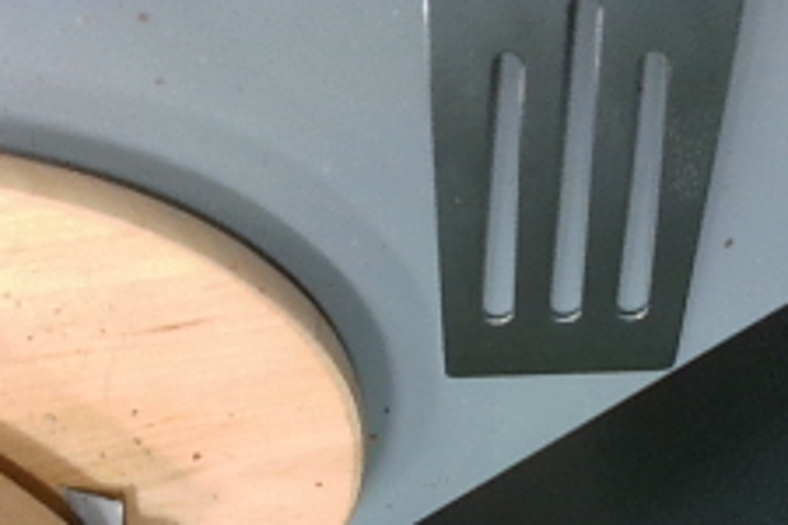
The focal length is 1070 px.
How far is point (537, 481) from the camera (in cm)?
43.4
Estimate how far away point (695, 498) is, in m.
0.379
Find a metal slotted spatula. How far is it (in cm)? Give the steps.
Position in the image: (579, 110)
Edge pixels: (439, 185), (705, 185)
Span in the image = 705 - 439 = 266 px
Real span ≈ 4.1 cm
Depth = focal length · real span / span in the image = 1070 · 4.1 / 266 = 16.5 cm
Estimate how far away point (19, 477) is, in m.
0.177
